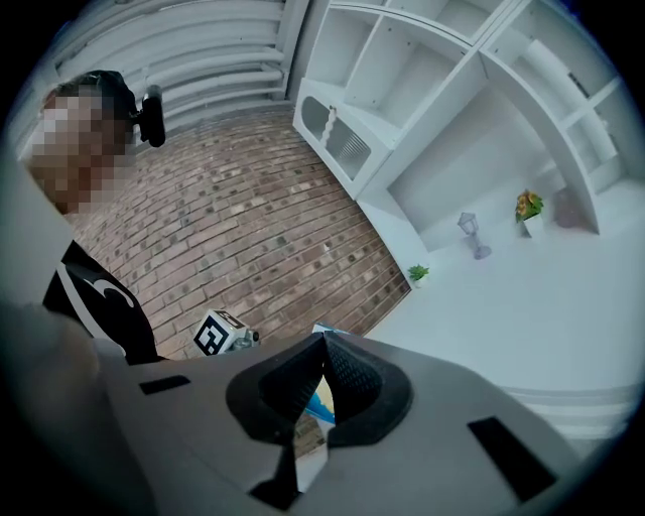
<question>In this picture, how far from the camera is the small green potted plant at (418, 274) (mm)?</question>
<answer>590 millimetres</answer>
